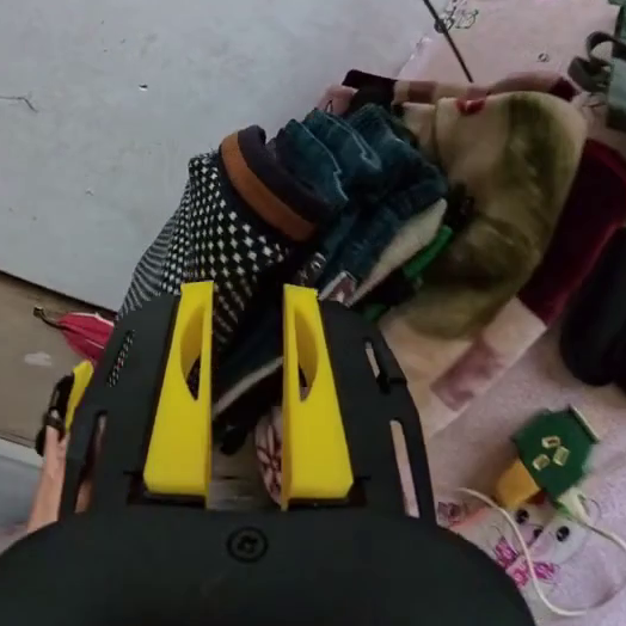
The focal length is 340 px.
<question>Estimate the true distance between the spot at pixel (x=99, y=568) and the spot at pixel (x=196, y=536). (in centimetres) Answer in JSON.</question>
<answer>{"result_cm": 1.7}</answer>
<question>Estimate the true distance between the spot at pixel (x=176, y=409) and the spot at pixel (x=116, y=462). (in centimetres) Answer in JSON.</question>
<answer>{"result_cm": 1.8}</answer>
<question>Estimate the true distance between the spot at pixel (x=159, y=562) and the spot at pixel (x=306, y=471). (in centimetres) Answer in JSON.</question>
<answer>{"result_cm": 3.4}</answer>
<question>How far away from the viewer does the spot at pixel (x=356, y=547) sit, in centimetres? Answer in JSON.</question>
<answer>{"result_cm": 4.9}</answer>
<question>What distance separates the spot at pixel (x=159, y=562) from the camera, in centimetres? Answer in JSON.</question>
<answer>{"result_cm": 4.1}</answer>
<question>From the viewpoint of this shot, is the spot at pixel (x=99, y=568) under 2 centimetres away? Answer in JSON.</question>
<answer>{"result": false}</answer>
